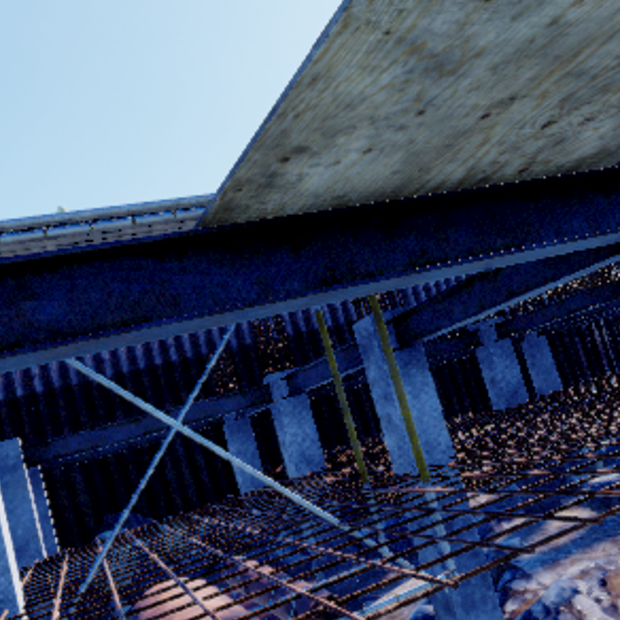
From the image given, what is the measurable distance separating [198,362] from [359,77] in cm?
2117

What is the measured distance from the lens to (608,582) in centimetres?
900

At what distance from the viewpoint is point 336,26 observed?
1.69 meters

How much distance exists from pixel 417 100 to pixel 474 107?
0.30 meters

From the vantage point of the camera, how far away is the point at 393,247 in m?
3.40

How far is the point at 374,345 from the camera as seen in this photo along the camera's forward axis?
28.0 ft

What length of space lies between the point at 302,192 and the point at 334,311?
71.1 ft

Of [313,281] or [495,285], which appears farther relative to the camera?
[495,285]

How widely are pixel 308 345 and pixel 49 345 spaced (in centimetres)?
2122

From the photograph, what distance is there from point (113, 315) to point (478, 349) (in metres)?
13.2

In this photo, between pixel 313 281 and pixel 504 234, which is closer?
pixel 313 281

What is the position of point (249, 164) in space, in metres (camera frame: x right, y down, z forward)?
(-0.20, -0.51, 2.41)

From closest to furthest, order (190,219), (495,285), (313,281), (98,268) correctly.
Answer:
(98,268), (313,281), (495,285), (190,219)

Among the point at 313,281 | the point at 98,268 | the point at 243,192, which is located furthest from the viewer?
the point at 313,281

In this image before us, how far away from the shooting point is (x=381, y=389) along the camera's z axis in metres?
8.63

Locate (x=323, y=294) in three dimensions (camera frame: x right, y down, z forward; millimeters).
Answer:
(78, -73, 3106)

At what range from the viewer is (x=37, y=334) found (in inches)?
111

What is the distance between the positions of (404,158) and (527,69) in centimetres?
66

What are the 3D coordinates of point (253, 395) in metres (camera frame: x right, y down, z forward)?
(-1.02, 1.66, 13.23)

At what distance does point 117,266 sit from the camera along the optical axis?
2.97 meters

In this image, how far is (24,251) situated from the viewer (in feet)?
21.6

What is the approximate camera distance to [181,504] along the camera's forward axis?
845 inches
